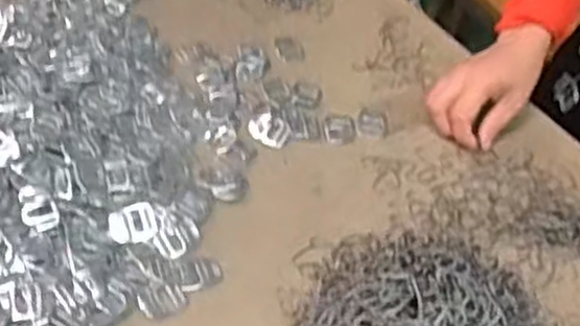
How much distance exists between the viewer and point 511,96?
0.815 m

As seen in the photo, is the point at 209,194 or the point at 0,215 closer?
the point at 0,215

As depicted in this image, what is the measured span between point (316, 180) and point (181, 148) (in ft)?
0.428

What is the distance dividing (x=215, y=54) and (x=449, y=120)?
0.253 m

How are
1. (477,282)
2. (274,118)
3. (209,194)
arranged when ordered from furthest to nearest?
(274,118), (209,194), (477,282)

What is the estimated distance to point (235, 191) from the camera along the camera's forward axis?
0.726 meters

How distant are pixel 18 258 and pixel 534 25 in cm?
54.6

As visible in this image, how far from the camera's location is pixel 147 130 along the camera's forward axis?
0.751 meters

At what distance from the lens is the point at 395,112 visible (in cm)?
85.3

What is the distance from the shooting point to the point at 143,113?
768mm

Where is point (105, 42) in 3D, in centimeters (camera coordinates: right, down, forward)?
(-19.8, -13.0, 83.2)

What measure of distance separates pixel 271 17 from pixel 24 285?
47.1 cm

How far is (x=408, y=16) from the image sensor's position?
965 millimetres

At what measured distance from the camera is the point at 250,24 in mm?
912

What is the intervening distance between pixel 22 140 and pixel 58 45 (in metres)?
0.167

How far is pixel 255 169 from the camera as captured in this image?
750 mm

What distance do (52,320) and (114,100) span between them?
262mm

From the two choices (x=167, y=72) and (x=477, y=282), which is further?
(x=167, y=72)

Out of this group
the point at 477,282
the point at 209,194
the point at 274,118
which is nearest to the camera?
the point at 477,282

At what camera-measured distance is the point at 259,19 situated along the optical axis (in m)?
0.925

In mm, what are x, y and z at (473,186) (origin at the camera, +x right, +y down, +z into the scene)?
(171, 22, 782)

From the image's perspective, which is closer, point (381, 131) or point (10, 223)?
point (10, 223)

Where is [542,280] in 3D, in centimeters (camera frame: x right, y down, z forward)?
(21.2, 10.0, 71.1)
